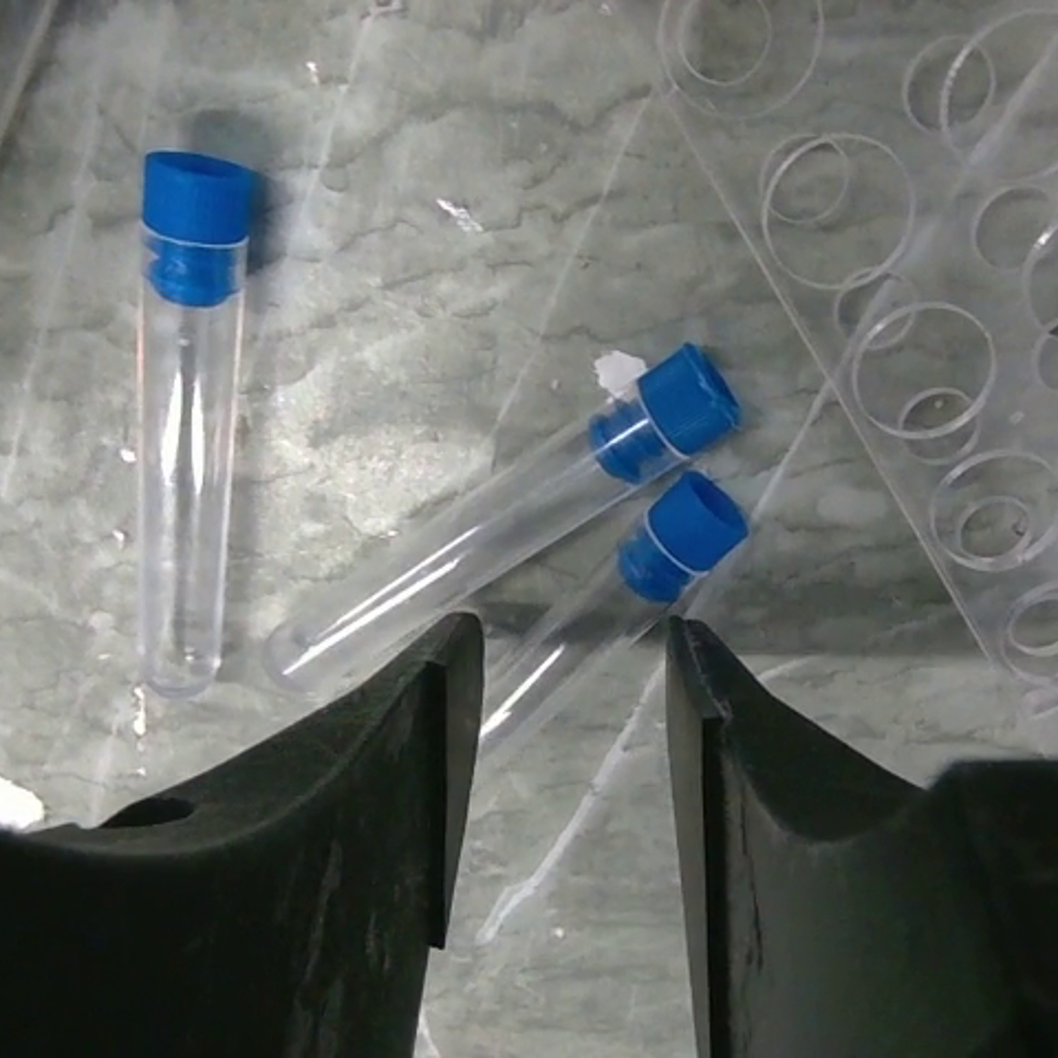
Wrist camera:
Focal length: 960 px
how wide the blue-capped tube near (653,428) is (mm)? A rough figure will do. 13 millimeters
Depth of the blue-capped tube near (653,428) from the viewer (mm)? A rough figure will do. 134 millimeters
